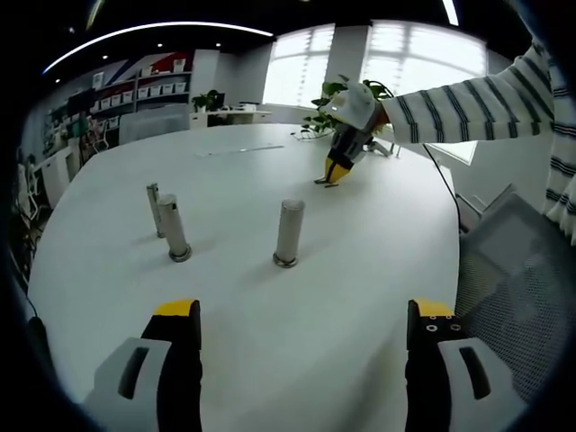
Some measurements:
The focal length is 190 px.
Tell me how far into the scene the point at (166, 86) sits, measured from the camera. No need to be exact. Write numbers in words.
two hundred seventy-three centimetres
Tell me the distance between the camera and the point at (349, 137). No need to be exact. Write numbers in words.
thirty-three centimetres
Tell me how much more distant the point at (462, 182) is than the point at (294, 277). No need to be exact. Write numbers in words.
one hundred forty-seven centimetres
what is distance of the point at (216, 360) to the camera
No need to be exact. Write numbers in words.
nine centimetres
The point at (428, 162) — depth? No need to be exact. Write numbers in words.
one hundred twenty-three centimetres
